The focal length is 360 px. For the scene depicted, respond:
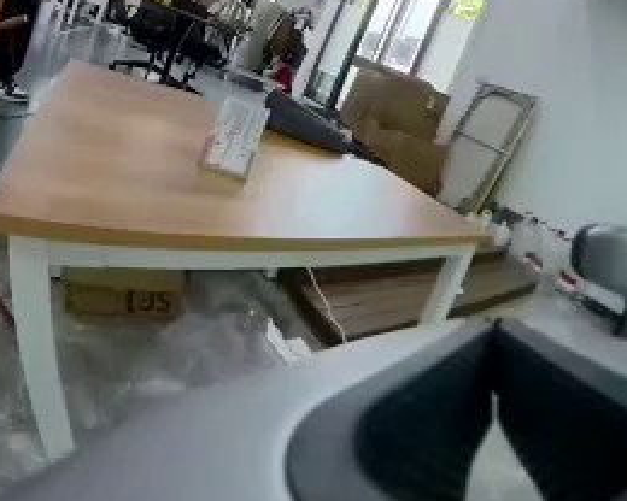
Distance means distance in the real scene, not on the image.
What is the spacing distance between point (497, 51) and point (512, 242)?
1.907m

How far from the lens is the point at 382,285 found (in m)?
1.878

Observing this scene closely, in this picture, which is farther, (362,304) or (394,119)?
(394,119)

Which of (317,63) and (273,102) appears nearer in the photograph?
(273,102)

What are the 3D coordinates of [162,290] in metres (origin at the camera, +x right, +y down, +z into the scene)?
(-0.509, 0.144, 1.354)

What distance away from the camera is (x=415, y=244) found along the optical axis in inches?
30.64

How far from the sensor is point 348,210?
79.4 centimetres

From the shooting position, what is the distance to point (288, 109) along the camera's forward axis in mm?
1227

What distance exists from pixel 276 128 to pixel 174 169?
62.4cm

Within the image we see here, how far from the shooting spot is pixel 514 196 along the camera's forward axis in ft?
9.121

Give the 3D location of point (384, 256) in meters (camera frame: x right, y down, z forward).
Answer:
(0.141, 0.015, 0.763)

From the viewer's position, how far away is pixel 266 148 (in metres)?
1.037

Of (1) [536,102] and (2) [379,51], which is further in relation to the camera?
(2) [379,51]

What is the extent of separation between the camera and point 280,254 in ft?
2.036

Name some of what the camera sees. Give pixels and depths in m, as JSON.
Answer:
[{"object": "card stand", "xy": [235, 136], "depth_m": 0.751}]

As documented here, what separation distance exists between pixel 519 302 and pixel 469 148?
5.065 feet

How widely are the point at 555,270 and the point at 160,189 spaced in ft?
8.988

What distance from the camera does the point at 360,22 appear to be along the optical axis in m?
5.032
